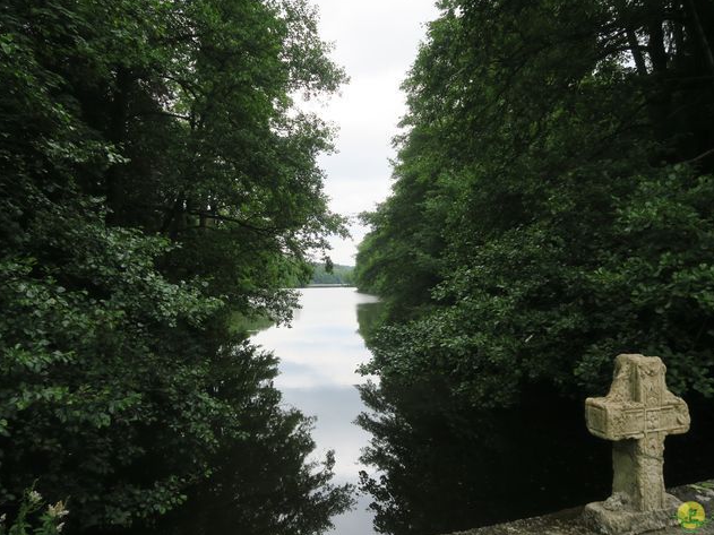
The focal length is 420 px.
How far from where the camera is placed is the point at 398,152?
2343 cm

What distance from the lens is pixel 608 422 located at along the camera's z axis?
11.3 feet

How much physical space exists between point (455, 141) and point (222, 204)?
702 centimetres

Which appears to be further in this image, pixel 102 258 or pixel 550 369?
pixel 550 369

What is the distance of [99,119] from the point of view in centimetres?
905

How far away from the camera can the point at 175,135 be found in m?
9.87

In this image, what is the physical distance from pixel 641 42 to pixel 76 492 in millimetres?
13696

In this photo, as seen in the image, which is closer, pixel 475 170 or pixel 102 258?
pixel 102 258

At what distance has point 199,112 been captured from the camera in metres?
10.3

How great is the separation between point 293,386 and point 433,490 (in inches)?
323

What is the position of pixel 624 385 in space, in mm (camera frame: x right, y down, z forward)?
(2286, 1006, 3569)

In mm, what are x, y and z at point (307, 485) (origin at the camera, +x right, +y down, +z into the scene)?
(-965, 4230, 8116)

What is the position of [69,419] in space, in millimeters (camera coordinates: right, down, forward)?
(-2597, 1369, 3790)

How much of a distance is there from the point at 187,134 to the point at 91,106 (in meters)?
1.98

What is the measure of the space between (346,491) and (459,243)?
5577mm

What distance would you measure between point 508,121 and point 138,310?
314 inches

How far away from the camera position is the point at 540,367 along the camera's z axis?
260 inches

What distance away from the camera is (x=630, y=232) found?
540 cm

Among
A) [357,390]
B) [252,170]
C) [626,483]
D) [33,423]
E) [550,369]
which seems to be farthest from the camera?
[357,390]

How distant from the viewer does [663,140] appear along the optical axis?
297 inches

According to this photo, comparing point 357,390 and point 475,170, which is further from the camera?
point 357,390

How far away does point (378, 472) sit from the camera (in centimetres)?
867

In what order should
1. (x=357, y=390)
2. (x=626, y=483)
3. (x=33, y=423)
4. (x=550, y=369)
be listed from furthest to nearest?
(x=357, y=390), (x=550, y=369), (x=33, y=423), (x=626, y=483)
